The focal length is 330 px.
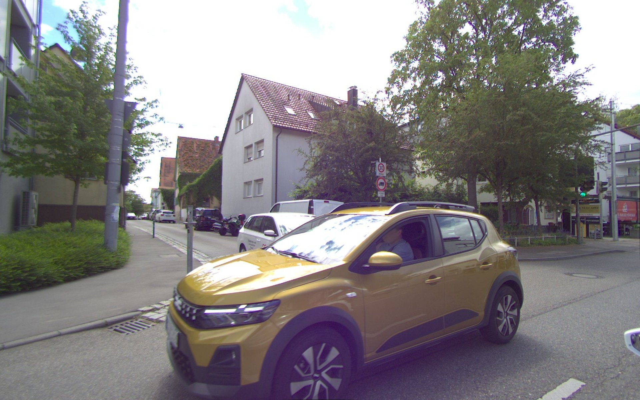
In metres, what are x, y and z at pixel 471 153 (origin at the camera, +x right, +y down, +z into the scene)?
(5.42, -1.72, 11.94)

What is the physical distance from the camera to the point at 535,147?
516 inches

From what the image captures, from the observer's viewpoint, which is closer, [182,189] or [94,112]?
[94,112]

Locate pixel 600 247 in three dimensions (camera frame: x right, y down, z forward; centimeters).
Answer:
(1175, 181, 1386)

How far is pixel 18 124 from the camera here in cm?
1347

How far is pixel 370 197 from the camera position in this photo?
17.7 m

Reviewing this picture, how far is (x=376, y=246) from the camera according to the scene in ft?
15.3

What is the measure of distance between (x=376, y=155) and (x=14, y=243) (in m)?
13.2

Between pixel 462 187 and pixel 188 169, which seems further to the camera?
pixel 188 169

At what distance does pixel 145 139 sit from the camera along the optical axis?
12.6 m

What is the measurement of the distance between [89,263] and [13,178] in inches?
348

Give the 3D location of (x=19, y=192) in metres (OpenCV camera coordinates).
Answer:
(-11.77, -0.36, 12.76)

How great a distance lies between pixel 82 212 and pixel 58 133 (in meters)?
5.64

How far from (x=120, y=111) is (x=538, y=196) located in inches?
715

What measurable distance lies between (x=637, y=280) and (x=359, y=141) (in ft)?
33.4

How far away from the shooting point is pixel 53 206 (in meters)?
15.2

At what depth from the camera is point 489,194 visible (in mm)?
30397

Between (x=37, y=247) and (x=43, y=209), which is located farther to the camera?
(x=43, y=209)

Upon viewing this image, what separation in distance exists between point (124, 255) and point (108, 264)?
23.2 inches

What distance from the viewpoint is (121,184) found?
8.99 meters

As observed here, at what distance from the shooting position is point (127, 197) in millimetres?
26973

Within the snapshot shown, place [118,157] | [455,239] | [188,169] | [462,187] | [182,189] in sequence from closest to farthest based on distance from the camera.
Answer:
[455,239]
[118,157]
[462,187]
[182,189]
[188,169]

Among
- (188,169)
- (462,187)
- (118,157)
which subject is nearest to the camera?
(118,157)
